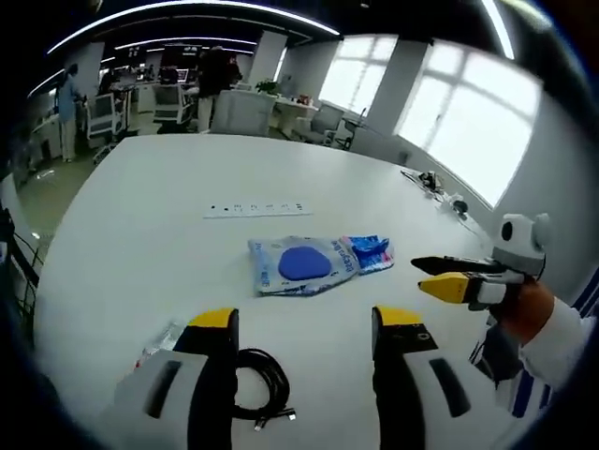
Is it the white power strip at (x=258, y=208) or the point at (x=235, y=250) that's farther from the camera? the white power strip at (x=258, y=208)
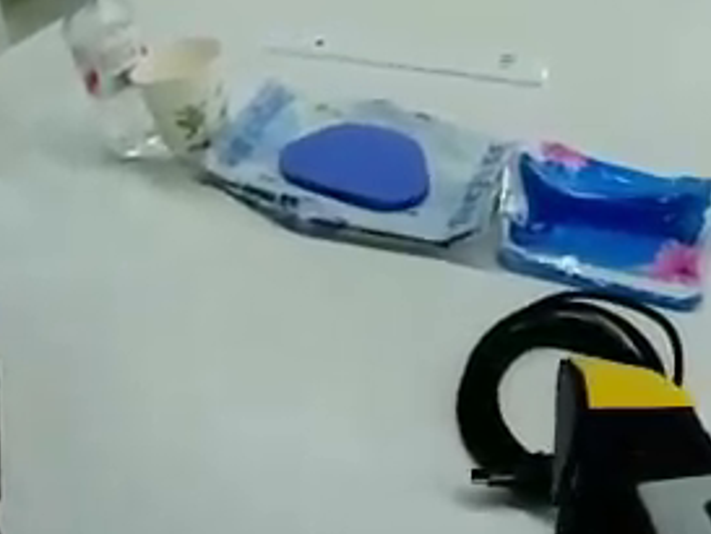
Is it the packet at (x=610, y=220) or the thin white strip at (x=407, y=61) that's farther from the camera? the thin white strip
